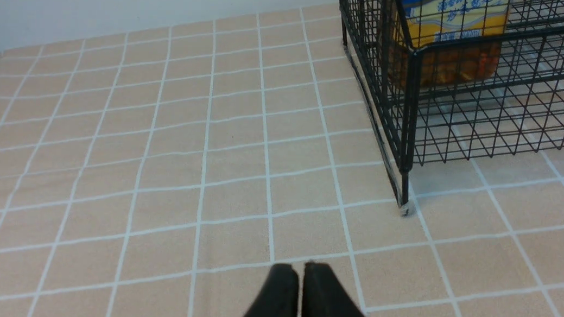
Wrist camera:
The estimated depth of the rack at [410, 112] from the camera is 0.29 m.
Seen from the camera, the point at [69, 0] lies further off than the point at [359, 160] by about 0.19 m.
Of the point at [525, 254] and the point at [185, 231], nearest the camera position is the point at [525, 254].
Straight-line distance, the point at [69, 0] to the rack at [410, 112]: 0.45 m.
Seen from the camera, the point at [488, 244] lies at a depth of 0.31 m.
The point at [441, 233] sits 0.32 m from the camera.
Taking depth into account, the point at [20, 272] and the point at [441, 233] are 0.29 m apart.
